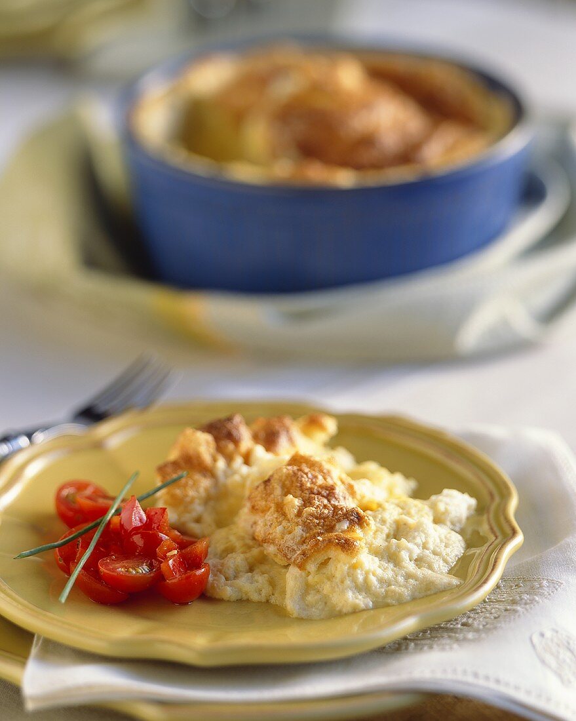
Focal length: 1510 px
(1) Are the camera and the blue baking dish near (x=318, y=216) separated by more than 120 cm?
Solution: No
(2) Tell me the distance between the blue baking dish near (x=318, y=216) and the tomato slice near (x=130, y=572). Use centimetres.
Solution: 29.6 cm
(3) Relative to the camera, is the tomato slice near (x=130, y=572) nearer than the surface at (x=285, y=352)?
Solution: Yes
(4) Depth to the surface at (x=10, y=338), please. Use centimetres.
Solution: 89.4 cm
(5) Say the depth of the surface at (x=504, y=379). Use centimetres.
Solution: 84.4 cm
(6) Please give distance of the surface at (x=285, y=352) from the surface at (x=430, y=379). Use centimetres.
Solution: 8.5 cm
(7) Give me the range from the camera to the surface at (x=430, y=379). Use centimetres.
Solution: 84.6 cm
